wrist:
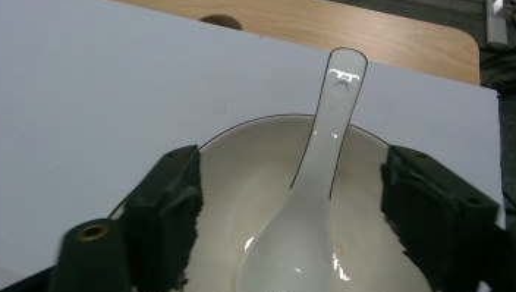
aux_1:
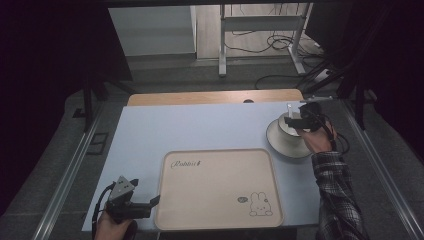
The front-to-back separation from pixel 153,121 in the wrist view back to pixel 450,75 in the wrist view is 4.9 centimetres.
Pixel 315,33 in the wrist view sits 31.3 centimetres from the camera.
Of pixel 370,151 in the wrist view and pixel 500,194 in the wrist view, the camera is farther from pixel 500,194 in the wrist view.
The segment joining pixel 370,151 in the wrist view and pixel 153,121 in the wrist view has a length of 15.8 centimetres.
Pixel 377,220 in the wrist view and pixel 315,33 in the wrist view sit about 21.8 centimetres from each other.
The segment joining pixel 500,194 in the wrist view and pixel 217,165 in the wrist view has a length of 18.5 centimetres.
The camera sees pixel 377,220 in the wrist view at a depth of 15.1 centimetres.
